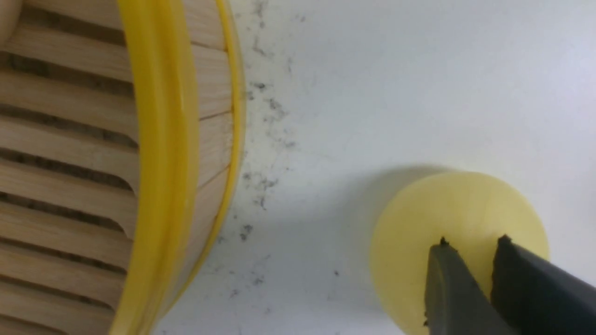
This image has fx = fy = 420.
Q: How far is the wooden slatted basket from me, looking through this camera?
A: Close to 0.119 metres.
